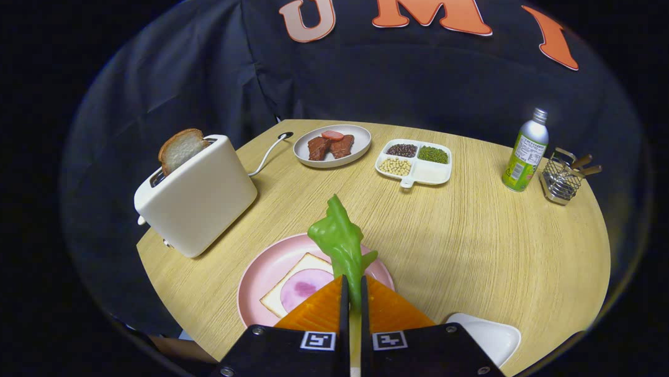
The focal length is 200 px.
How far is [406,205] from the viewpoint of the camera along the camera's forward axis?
33.2 cm

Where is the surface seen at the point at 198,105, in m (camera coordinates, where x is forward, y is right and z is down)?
(0.761, -0.683, -0.473)

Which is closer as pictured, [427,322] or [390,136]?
[427,322]

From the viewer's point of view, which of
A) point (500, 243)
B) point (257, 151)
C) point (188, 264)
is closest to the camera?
point (500, 243)

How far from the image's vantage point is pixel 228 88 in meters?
0.837

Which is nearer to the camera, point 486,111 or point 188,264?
point 188,264

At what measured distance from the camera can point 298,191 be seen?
1.398 feet

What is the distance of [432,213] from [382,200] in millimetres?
91

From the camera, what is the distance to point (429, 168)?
0.376 metres

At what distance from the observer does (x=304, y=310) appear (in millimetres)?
90

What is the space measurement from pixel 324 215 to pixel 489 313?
319mm

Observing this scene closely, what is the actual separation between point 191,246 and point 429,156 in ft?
1.717

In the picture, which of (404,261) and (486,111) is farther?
(486,111)

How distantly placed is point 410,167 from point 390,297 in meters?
0.340

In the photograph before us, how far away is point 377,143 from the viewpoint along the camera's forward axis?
1.720 feet

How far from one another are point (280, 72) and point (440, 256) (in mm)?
1113

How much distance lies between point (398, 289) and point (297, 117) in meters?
1.094

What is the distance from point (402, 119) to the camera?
0.672 metres

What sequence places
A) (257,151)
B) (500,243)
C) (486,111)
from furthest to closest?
(257,151) > (486,111) > (500,243)

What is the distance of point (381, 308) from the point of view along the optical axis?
0.291 ft

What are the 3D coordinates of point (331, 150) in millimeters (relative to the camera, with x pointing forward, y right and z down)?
(507, -10, -110)

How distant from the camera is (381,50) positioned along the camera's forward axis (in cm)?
51.3

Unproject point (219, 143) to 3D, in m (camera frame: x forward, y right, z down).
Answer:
(0.307, -0.202, -0.091)
